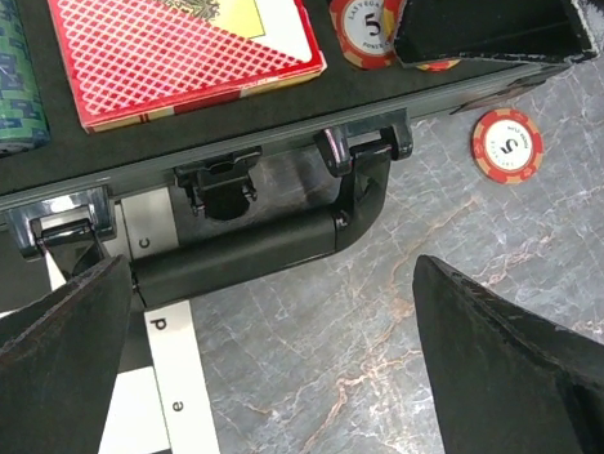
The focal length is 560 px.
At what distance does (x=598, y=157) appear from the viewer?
1.000 feet

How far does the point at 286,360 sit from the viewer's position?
263 mm

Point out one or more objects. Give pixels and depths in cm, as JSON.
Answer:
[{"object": "red card deck", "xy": [188, 32], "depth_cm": 19.8}, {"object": "briefcase handle", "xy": [240, 252], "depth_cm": 24.0}]

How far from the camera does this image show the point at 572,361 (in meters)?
0.08

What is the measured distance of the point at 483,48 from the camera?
0.18 meters

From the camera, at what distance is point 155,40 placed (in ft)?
0.64

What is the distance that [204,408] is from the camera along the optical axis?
252mm

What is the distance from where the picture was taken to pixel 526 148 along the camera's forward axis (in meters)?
0.29

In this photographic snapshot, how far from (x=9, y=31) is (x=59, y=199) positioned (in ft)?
0.20

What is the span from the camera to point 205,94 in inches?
7.76

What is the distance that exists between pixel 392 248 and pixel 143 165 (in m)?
0.13

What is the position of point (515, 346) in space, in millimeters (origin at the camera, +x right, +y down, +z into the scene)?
(34, 19, 90)

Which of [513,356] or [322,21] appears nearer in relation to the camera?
[513,356]

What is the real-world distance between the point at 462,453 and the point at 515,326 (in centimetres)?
3.2

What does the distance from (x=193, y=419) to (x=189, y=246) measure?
0.258 feet

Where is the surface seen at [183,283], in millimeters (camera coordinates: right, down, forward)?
(-50, 23, 235)

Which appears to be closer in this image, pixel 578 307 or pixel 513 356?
pixel 513 356
